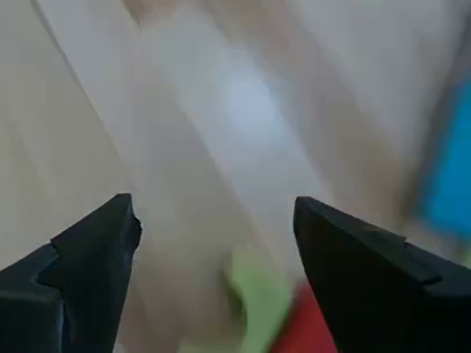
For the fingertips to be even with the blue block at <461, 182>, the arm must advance 58 mm.
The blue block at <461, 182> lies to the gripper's right.
